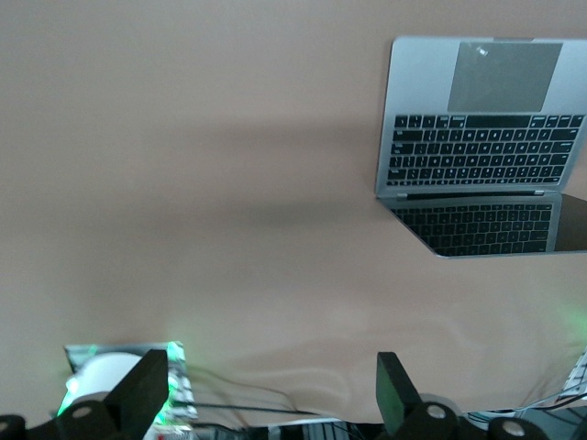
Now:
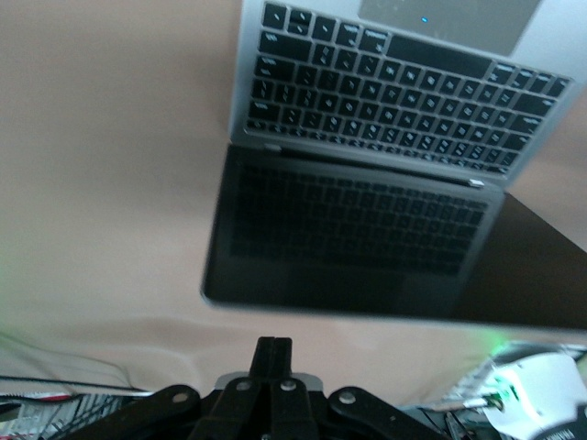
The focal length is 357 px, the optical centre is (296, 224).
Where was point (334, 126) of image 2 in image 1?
[439, 174]
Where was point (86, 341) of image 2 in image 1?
[265, 370]
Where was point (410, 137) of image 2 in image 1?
[488, 170]
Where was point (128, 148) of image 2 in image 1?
[313, 212]
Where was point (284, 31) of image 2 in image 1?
[407, 128]
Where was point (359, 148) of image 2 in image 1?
[456, 184]
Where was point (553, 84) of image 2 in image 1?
[572, 120]
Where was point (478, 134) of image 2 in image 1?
[532, 160]
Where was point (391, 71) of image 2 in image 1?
[470, 135]
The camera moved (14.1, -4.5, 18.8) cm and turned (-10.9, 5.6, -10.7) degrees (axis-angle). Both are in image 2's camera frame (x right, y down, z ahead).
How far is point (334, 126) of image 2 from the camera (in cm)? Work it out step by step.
Same point in image 1: (439, 174)
Lens distortion: small
With the camera's turn undone = (439, 174) rotated by (10.9, -5.6, 10.7) degrees = (418, 130)
Shift in x = 418 − 334 = 84 px
Pixels from centre = 418 − 296 = 122 px
Depth = (focal length × move right − pixels from centre × move ahead) ÷ shift = (357 × 14.1 − 122 × 18.8) ÷ 84 = (5033.7 − 2293.6) ÷ 84 = 2740.1 ÷ 84 = 32.6 cm
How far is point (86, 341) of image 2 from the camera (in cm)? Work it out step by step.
Same point in image 1: (265, 370)
Lens distortion: small
With the camera's turn undone = (265, 370) rotated by (10.9, -5.6, 10.7) degrees = (213, 287)
Shift in x = 213 − 86 = 127 px
Pixels from centre = 213 − 296 = -83 px
Depth = (focal length × move right − pixels from centre × move ahead) ÷ shift = (357 × 14.1 − (-83) × 18.8) ÷ 127 = (5033.7 − (-1560.4)) ÷ 127 = 6594.1 ÷ 127 = 51.9 cm
